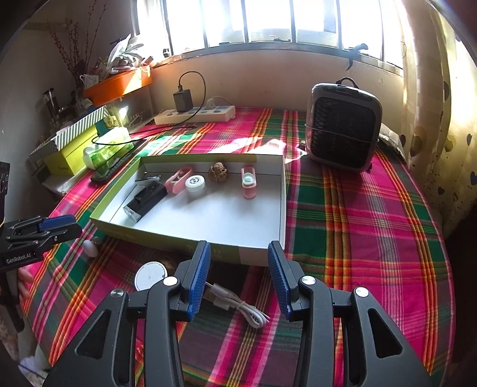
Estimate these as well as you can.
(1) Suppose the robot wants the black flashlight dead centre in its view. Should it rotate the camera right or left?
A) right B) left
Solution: B
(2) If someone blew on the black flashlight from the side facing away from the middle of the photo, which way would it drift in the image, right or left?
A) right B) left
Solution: A
